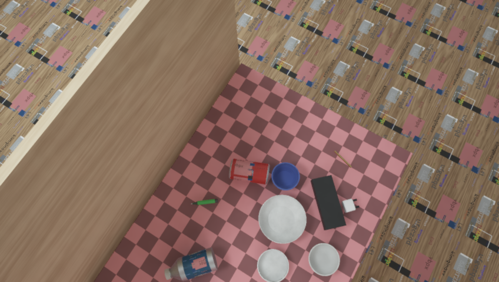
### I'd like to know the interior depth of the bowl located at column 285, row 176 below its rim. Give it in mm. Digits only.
42

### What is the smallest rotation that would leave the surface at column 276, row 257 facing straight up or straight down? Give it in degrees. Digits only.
0

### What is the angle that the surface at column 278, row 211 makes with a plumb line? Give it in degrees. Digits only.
90

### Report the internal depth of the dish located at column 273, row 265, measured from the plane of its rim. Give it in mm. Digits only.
18

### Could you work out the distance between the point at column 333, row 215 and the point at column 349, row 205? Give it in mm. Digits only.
60

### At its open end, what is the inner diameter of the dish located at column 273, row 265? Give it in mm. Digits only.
89

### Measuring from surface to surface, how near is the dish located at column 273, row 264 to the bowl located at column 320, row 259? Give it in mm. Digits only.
59

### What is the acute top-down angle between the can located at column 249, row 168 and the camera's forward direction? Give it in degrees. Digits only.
78

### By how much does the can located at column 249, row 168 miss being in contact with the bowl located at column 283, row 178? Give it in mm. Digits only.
9

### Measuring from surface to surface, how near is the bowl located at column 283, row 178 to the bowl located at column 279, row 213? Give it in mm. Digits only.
14

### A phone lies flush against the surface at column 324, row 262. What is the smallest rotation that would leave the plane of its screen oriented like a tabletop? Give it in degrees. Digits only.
0

